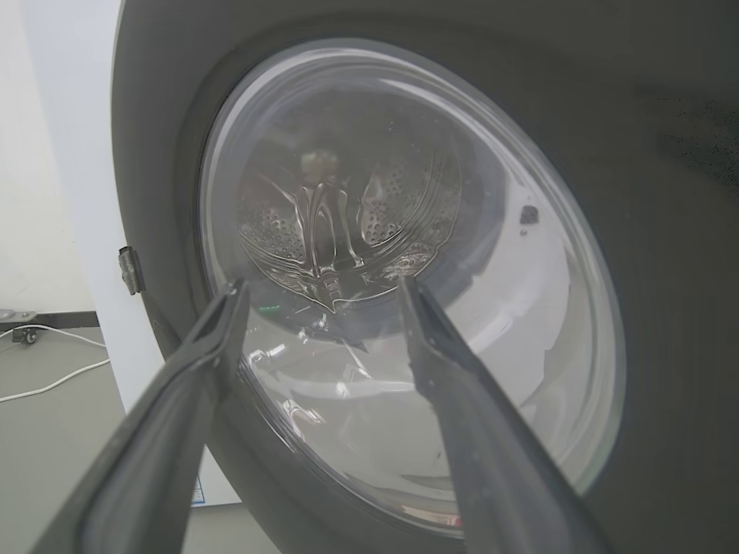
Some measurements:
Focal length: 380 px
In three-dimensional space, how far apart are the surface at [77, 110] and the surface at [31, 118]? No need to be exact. ~27 inches
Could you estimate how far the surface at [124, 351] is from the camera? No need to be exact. ~17 inches
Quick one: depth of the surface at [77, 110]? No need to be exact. ~12 inches
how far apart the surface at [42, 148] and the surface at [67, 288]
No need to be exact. ~15 inches
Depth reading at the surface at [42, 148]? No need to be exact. ~31 inches
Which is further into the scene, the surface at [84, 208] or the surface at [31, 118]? the surface at [31, 118]
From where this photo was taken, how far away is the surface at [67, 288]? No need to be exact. ~37 inches
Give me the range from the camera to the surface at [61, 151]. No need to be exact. ~13 inches
